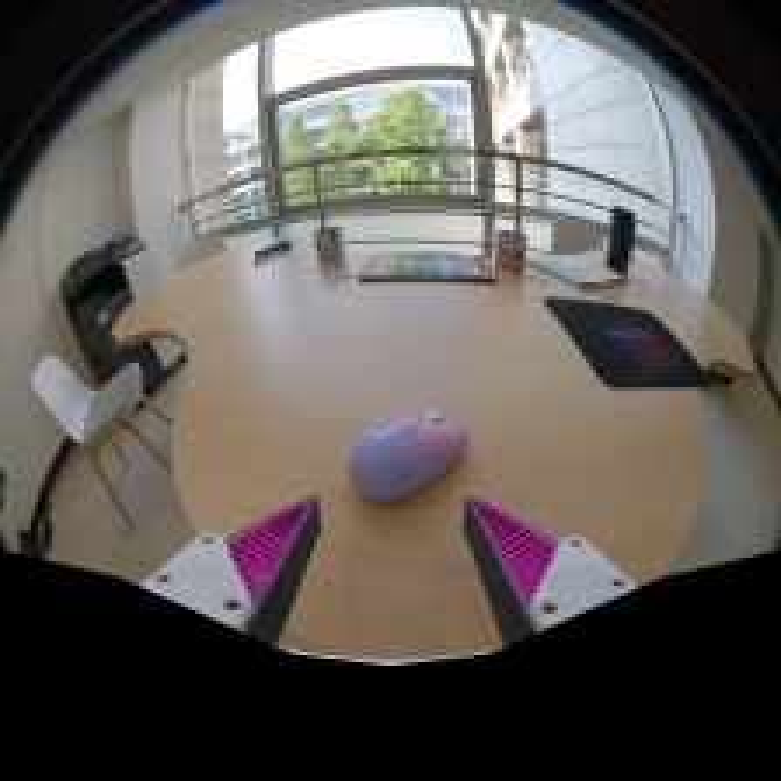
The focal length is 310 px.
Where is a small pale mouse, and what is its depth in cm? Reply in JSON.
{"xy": [409, 448], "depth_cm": 22.2}
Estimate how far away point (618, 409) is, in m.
0.27
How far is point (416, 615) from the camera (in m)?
0.15
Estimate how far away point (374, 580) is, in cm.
17.5
